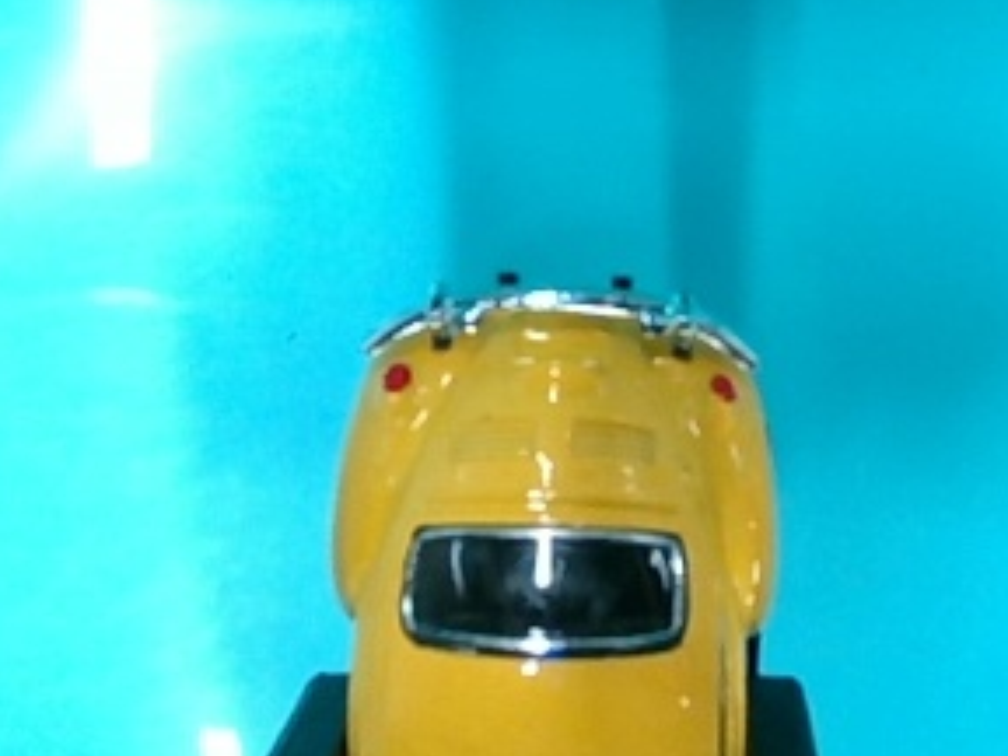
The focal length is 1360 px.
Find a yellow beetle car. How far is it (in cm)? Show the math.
Location: (551, 554)
Edges: (351, 675), (750, 675)
Apparent span = 750 - 351 = 399 px
Real span ~ 4.1 cm
Distance = focal length * real span / apparent span = 1360 * 4.1 / 399 = 14.0 cm
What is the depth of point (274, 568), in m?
0.220
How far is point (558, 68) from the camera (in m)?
0.203
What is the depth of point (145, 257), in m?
0.202
